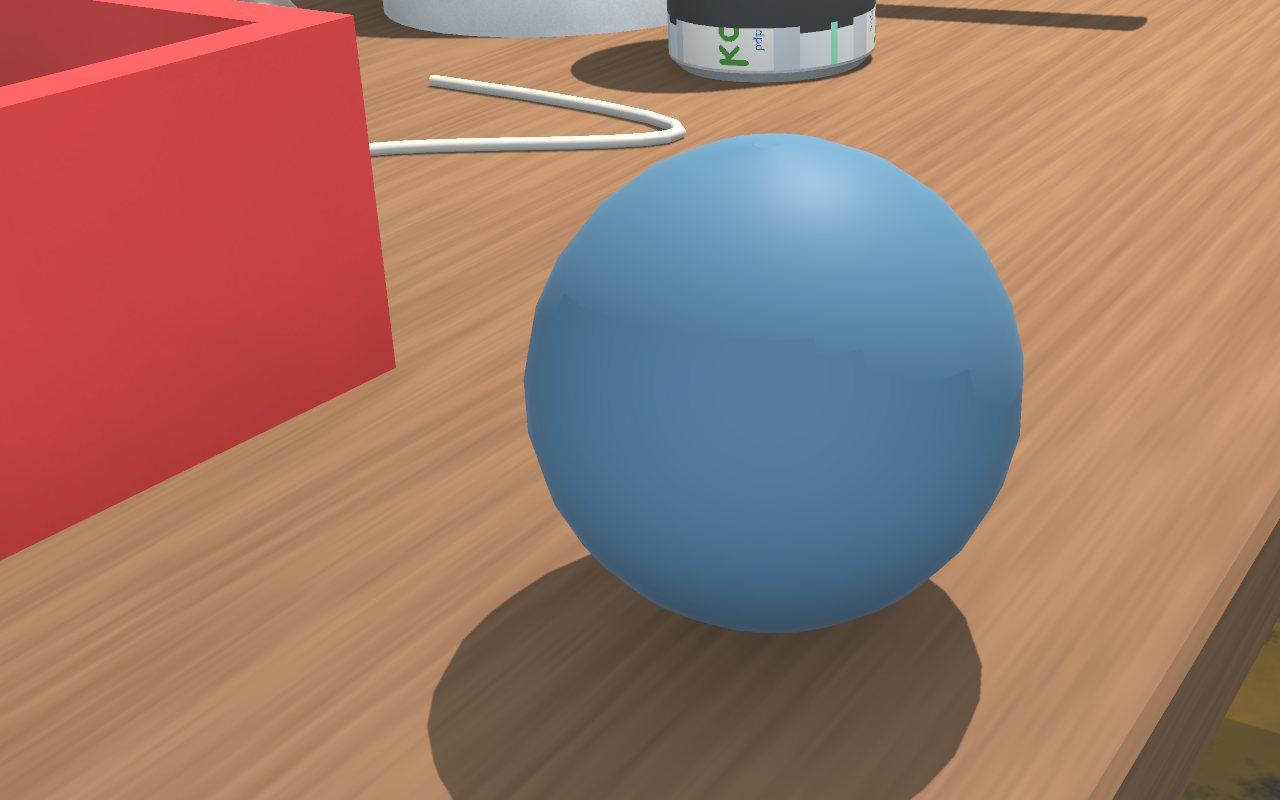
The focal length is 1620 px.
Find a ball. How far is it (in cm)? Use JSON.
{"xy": [774, 383], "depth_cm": 20.4}
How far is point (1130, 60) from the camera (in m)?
0.560
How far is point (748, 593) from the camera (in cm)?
21.9
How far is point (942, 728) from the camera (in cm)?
22.3
